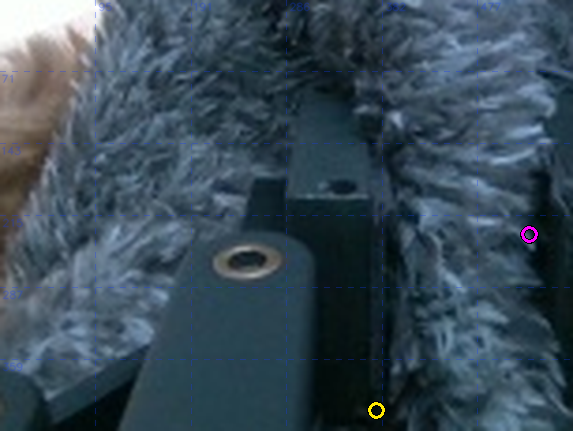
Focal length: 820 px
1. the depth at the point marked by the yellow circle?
approximately 9.1 cm
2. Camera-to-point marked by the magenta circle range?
approximately 8.7 cm
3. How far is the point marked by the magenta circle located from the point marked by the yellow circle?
approximately 2.6 cm
